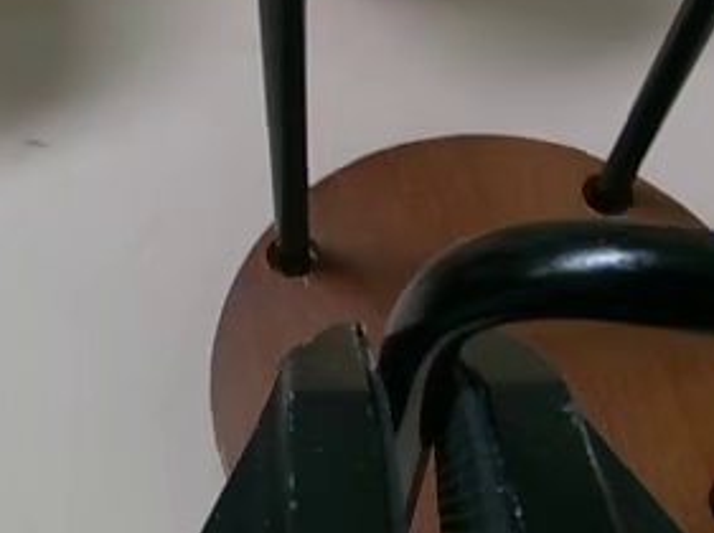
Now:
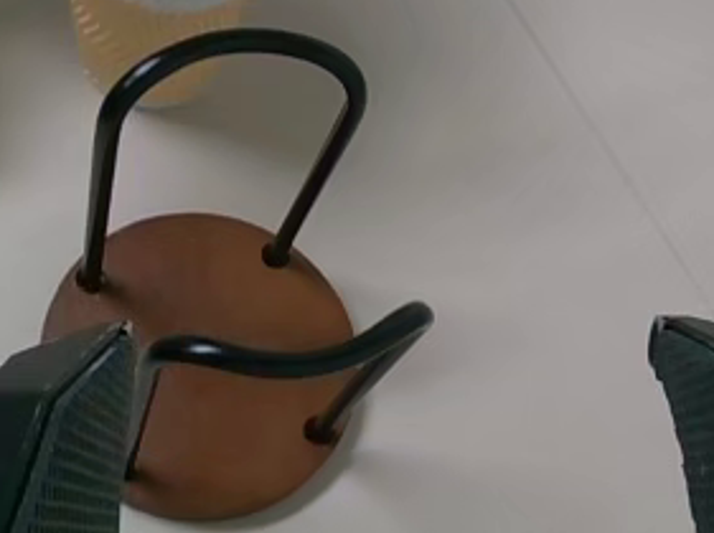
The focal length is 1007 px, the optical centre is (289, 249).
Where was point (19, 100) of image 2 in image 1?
out of view
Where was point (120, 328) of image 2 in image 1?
on the gripper
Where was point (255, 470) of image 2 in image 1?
out of view
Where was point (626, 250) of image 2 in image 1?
out of view
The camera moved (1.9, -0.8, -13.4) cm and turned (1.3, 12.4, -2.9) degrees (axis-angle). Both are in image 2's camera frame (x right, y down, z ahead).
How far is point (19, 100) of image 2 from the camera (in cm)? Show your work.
Same point in image 1: out of view, so can't triangulate
Estimated depth ~ 35.9 cm
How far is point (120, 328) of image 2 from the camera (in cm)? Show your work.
Same point in image 1: it moves with the camera, so can't triangulate
Estimated depth ~ 10.0 cm
